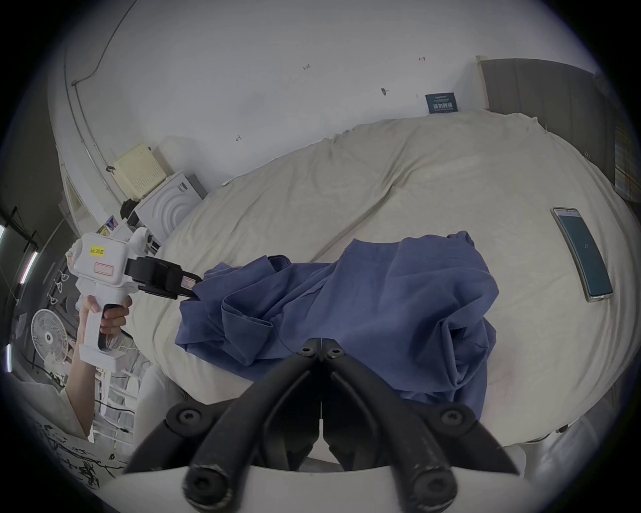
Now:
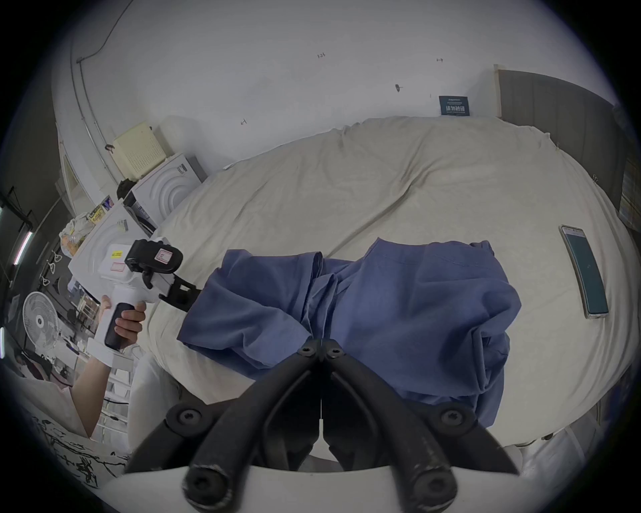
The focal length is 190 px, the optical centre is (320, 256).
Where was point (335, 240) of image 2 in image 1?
[318, 246]
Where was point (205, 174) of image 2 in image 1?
[205, 191]
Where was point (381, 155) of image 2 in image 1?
[367, 160]
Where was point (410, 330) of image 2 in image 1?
[378, 324]
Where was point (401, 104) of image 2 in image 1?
[389, 107]
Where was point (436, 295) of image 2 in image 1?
[404, 288]
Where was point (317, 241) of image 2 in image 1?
[302, 248]
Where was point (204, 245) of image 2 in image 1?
[203, 259]
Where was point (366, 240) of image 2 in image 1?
[346, 243]
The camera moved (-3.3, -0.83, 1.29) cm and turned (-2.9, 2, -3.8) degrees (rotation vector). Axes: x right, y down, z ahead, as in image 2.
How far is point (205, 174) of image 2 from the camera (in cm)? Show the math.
Match in image 1: (205, 191)
Lens distortion: too large to triangulate
Depth by eye ≈ 141.6 cm
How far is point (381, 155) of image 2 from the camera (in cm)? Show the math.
Match in image 1: (367, 160)
Lens distortion: too large to triangulate
Depth by eye ≈ 43.5 cm
